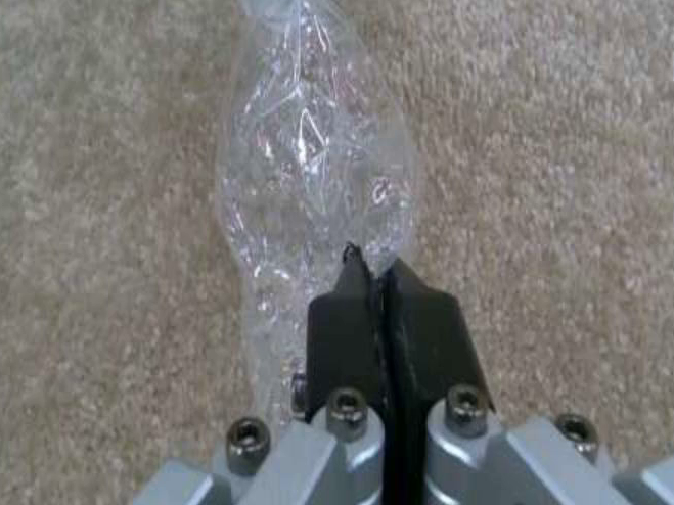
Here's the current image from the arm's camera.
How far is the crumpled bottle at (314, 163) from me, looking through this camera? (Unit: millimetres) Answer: 159 millimetres
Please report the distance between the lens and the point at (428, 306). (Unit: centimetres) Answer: 11.8 centimetres
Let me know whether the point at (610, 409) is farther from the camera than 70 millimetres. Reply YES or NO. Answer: YES
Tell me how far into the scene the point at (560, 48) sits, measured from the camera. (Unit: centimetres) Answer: 22.5 centimetres
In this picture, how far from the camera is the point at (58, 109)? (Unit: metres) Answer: 0.227 metres
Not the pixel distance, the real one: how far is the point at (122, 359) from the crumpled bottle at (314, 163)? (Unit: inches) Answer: 3.5 inches
